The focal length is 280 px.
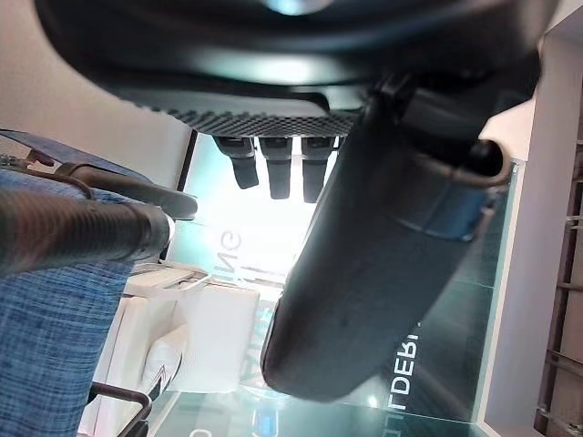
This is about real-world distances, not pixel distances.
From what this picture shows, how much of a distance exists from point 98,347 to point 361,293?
0.209 meters

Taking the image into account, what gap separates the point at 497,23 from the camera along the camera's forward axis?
0.040 m

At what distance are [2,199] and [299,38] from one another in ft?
0.296

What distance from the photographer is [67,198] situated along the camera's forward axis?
0.329 ft

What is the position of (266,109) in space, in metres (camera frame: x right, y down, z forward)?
(-0.009, -0.027, 0.063)

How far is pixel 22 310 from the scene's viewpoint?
17.0 cm

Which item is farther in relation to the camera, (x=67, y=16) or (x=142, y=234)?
(x=142, y=234)

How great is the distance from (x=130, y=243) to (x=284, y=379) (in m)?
0.096

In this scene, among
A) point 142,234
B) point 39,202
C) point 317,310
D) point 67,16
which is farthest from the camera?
point 142,234

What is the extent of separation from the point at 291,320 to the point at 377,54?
0.056 metres

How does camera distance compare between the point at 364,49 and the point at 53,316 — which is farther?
the point at 53,316

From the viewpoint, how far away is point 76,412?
179 mm

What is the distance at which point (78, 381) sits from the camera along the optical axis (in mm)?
178

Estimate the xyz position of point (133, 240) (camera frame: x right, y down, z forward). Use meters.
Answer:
(-0.078, 0.006, 0.126)

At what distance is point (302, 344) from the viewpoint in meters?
0.065

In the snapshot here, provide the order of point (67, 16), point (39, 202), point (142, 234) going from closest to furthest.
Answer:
point (67, 16)
point (39, 202)
point (142, 234)

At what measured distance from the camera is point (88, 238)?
0.101 metres

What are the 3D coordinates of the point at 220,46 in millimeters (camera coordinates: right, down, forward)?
(-13, -29, 44)

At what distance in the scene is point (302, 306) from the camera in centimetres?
6.2

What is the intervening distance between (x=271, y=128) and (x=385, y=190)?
4.8 centimetres

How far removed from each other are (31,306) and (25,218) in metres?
0.141

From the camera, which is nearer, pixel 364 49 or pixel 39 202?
pixel 364 49

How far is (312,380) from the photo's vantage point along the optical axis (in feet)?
0.231
